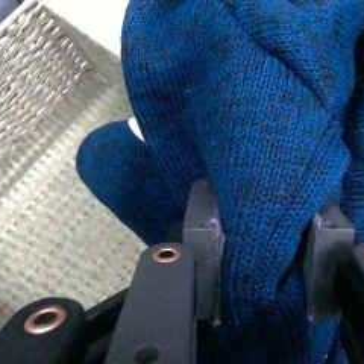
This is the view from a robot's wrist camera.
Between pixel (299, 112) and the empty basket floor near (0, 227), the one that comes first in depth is pixel (299, 112).
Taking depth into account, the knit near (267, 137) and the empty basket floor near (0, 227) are 37 centimeters apart.
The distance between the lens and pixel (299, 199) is 8 centimeters.
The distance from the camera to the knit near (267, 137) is 8 centimeters.
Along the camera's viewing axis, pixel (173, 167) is 11 centimeters out.
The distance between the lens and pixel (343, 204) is 10 centimeters.
